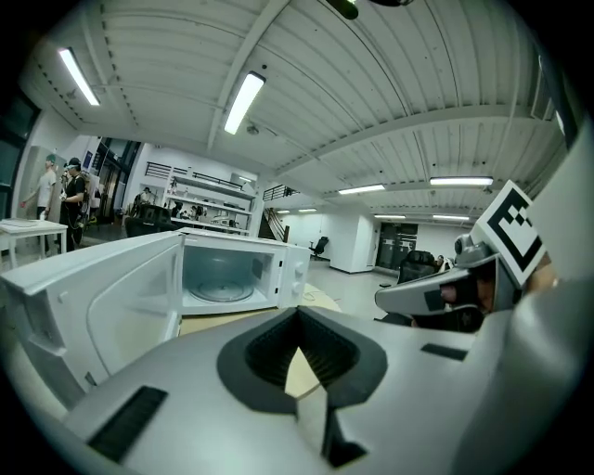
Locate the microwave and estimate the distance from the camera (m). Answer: <233, 270>, 0.64 meters
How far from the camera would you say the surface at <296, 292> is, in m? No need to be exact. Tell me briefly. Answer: It's roughly 0.51 meters from the lens.
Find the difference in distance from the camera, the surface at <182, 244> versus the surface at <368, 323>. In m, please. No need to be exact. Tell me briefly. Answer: 0.23 meters, approximately.
